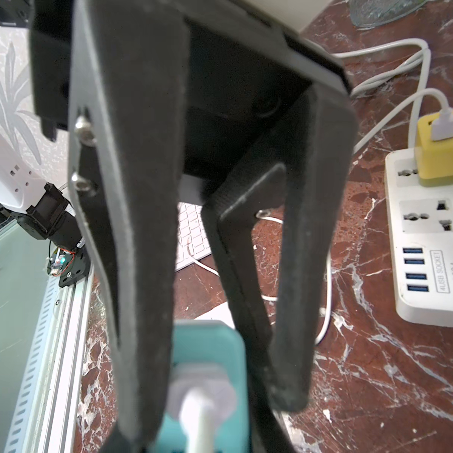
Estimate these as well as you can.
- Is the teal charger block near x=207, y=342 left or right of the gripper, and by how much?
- right by 0.3 cm
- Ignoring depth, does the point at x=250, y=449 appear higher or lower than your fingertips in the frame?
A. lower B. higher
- A
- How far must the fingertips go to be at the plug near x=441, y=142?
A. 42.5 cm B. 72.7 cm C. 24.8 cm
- C
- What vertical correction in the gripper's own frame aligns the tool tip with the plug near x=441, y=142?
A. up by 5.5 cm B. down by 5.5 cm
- A
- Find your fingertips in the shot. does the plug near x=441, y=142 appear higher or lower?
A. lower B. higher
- B
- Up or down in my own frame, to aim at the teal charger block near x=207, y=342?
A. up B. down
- A
